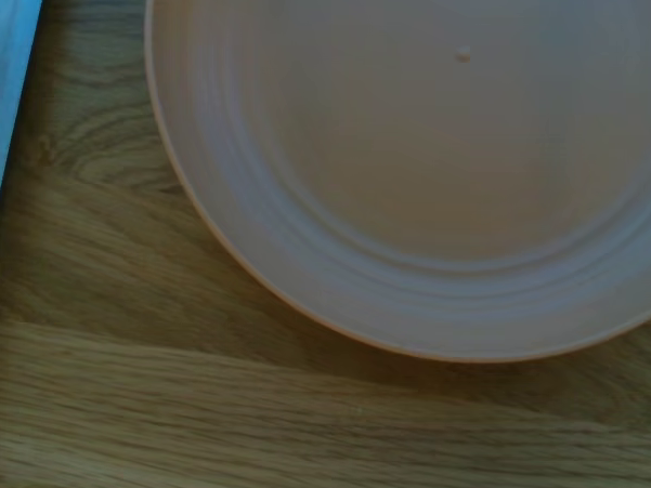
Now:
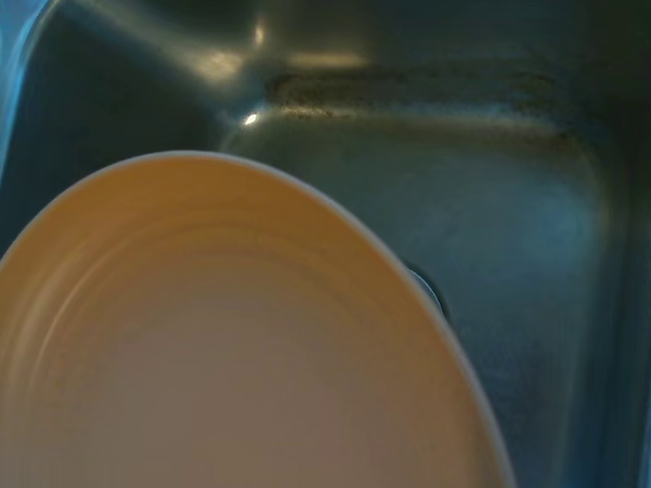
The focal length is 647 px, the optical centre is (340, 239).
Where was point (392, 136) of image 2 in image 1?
out of view
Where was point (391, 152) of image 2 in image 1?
out of view
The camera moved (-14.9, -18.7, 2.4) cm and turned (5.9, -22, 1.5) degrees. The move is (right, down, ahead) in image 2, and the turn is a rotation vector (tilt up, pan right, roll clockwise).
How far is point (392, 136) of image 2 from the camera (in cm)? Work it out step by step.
In image 1: out of view, so can't triangulate
Depth ≈ 51.2 cm
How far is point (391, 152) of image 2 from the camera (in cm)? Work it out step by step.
In image 1: out of view, so can't triangulate
Depth ≈ 50.9 cm
